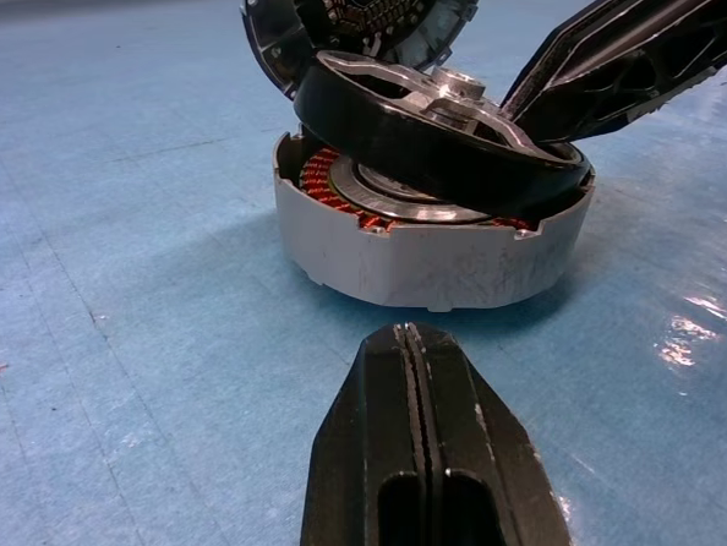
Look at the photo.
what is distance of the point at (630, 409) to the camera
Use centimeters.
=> 11.5 centimetres, roughly.
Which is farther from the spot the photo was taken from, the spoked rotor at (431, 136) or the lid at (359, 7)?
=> The lid is more distant.
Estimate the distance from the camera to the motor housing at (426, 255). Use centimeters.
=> Roughly 11.1 centimetres from the viewpoint.
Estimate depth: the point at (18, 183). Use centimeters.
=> Estimated at 18.9 centimetres.
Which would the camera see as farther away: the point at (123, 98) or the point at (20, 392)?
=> Looks like the point at (123, 98).
